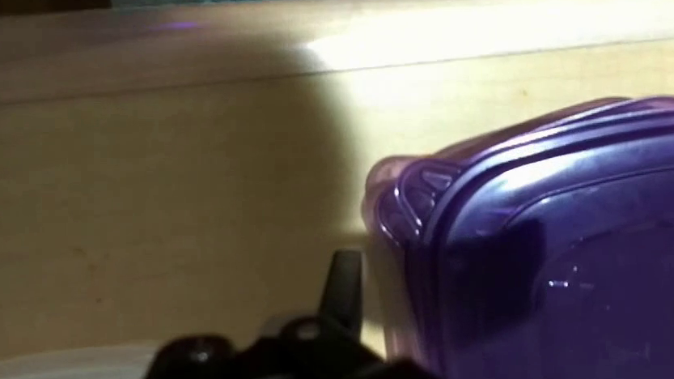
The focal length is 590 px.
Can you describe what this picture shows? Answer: A purple plastic lid with a clear-looking rim sits on a pale wood-like surface, with dark gripper parts at the bottom edge and a bright patch of light near the top.
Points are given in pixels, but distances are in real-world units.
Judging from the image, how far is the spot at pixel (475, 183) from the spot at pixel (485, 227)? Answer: 1.7 centimeters.
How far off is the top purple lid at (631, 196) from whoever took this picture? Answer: 21.8 centimeters.
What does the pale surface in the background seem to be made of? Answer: Light-colored wood or wood laminate.
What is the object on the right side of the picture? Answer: It is a plastic food container or stack of containers with a purple lid.
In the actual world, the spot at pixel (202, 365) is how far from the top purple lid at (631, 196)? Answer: 17.9 centimeters.
